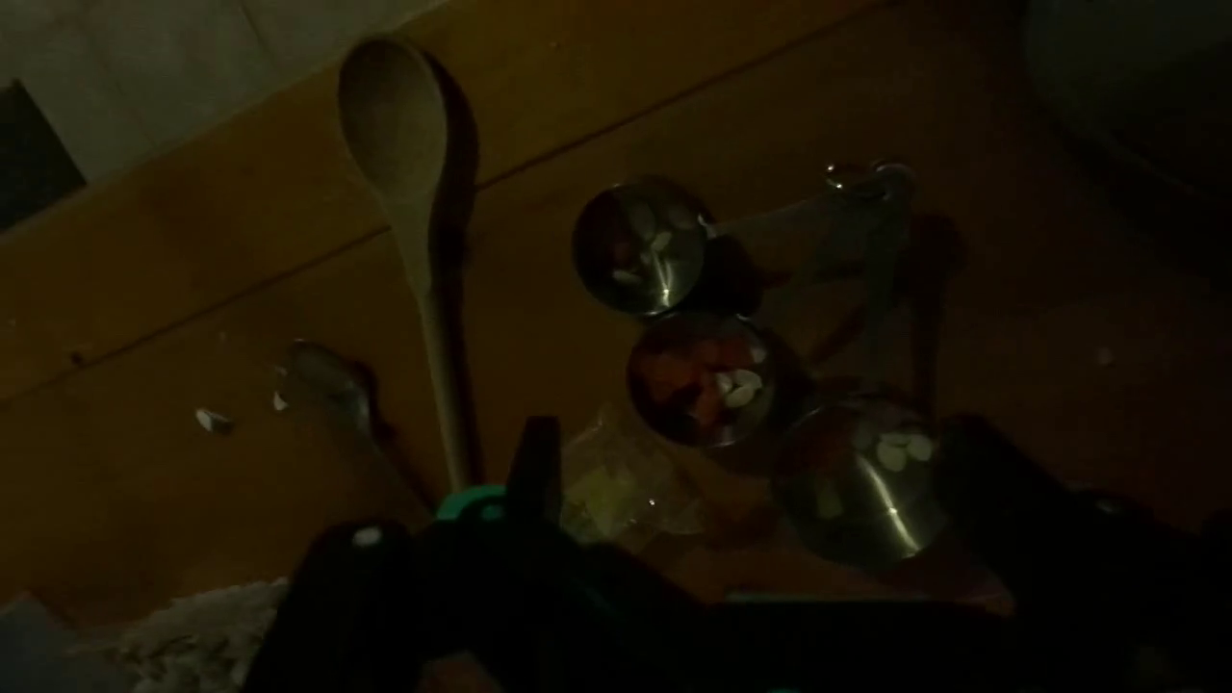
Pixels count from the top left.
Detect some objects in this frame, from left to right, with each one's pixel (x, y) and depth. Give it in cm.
1. white seed: [214, 423]; 43.8 cm
2. metal spoon: [315, 373]; 39.0 cm
3. wooden spoon: [393, 109]; 34.0 cm
4. clear plastic bag: [621, 485]; 39.9 cm
5. red food piece: [664, 374]; 34.5 cm
6. red food piece: [706, 352]; 34.4 cm
7. red food piece: [707, 409]; 36.1 cm
8. red food piece: [735, 352]; 34.7 cm
9. white seed: [740, 397]; 35.8 cm
10. white seed: [829, 504]; 37.1 cm
11. white seed: [893, 458]; 36.3 cm

